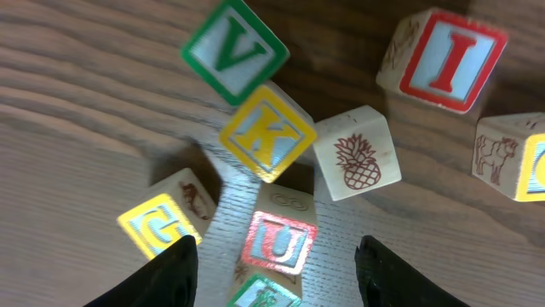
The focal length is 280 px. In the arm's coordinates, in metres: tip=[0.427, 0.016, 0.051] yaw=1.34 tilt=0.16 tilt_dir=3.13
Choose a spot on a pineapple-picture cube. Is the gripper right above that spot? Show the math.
Pineapple-picture cube: pixel (354, 149)
Going straight down, the gripper lands at: (275, 207)
Error right in the image ≈ 0.031 m
Error up in the image ≈ 0.029 m
Image right, in the arm's axes = (cos(yaw), sin(yaw)) = (cos(1.34), sin(1.34)) = (0.229, 0.973)
Image up, in the arm's axes = (-sin(yaw), cos(yaw)) = (-0.973, 0.229)
Move = error right × image right + error up × image up = 0.031 × (0.229, 0.973) + 0.029 × (-0.973, 0.229) = (-0.021, 0.037) m
Goal = tip + move = (0.427, 0.016) + (-0.021, 0.037) = (0.406, 0.053) m
Distance to move = √((-0.021)² + 0.037²) = 0.043 m
Lined up (within 0.02 m)? 0.043 ≥ 0.02, so no
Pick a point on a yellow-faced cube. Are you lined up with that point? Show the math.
Yellow-faced cube: pixel (267, 136)
Going straight down, the gripper lands at: (275, 207)
Error right in the image ≈ -0.004 m
Error up in the image ≈ 0.034 m
Image right, in the arm's axes = (cos(yaw), sin(yaw)) = (cos(1.34), sin(1.34)) = (0.229, 0.973)
Image up, in the arm's axes = (-sin(yaw), cos(yaw)) = (-0.973, 0.229)
Move = error right × image right + error up × image up = -0.004 × (0.229, 0.973) + 0.034 × (-0.973, 0.229) = (-0.034, 0.004) m
Goal = tip + move = (0.427, 0.016) + (-0.034, 0.004) = (0.393, 0.020) m
Distance to move = √((-0.034)² + 0.004²) = 0.034 m
Lined up (within 0.02 m)? 0.034 ≥ 0.02, so no
